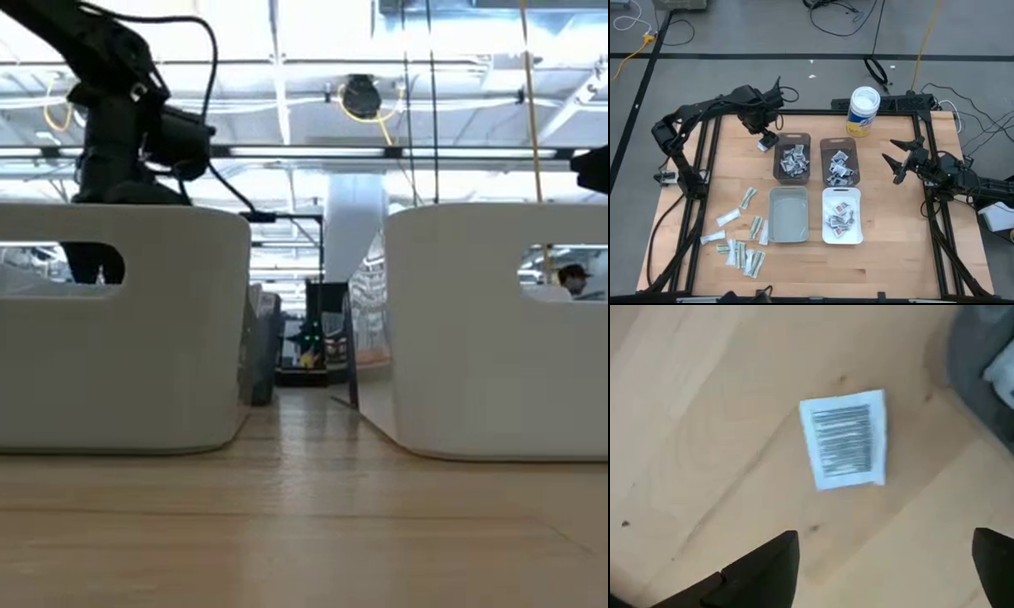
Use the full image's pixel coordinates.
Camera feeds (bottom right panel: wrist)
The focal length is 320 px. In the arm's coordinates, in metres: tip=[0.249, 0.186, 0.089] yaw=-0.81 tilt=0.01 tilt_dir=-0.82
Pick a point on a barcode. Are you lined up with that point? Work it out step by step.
Barcode: pixel (844, 439)
Going straight down, the gripper lands at: (869, 465)
Gap right in the picture: about -0.015 m
Gap up in the picture: about 0.016 m
Picture right, in the arm's axes = (cos(yaw), sin(yaw)) = (cos(-0.81), sin(-0.81)) = (0.689, -0.724)
Picture up, in the arm's axes = (-sin(yaw), cos(yaw)) = (0.724, 0.689)
Move = gap right * picture right + gap up * picture up = -0.015 * (0.689, -0.724) + 0.016 * (0.724, 0.689) = (0.001, 0.022) m
New position = tip + move = (0.249, 0.186) + (0.001, 0.022) = (0.250, 0.208) m
Length of the move = sqrt(0.001^2 + 0.022^2) = 0.022 m
Lined up (within 0.02 m)? 0.022 >= 0.02, so no
